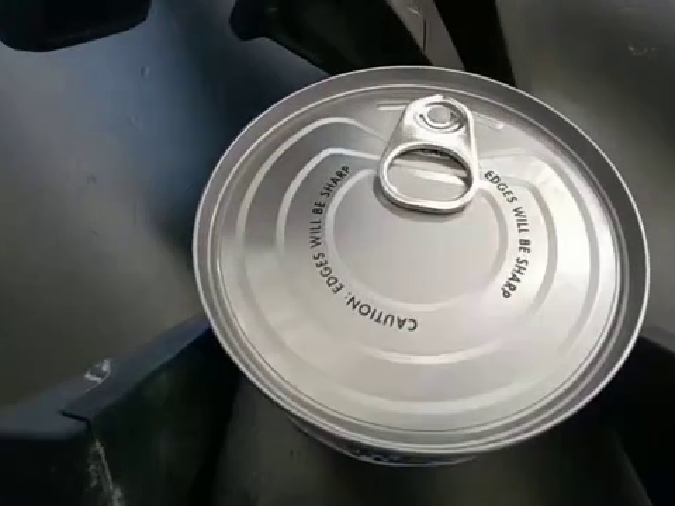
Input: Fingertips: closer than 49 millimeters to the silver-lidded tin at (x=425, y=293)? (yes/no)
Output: yes
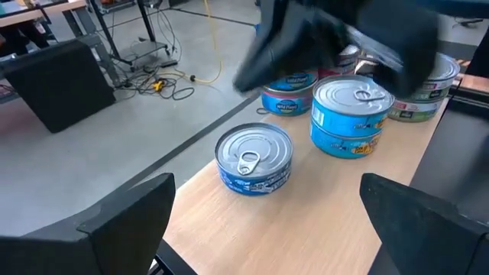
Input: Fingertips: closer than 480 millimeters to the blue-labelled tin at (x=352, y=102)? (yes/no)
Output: yes
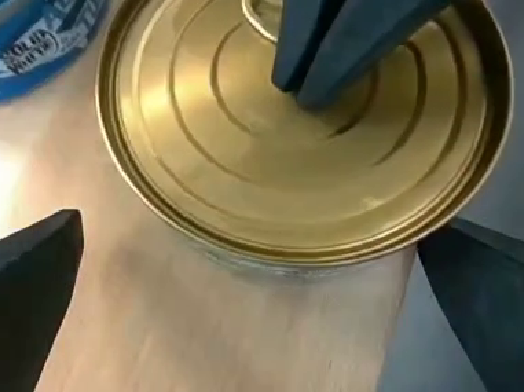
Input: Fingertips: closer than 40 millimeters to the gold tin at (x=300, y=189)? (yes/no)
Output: yes
